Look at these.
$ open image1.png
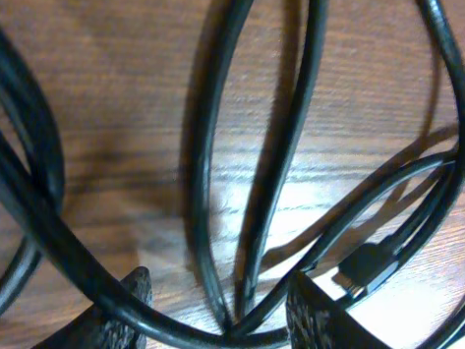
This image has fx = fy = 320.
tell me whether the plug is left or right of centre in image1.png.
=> Right.
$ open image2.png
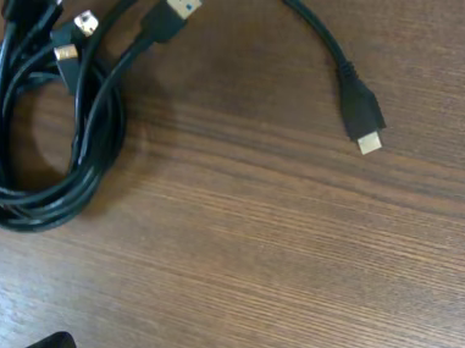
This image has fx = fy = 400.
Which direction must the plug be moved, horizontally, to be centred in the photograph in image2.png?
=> Left.
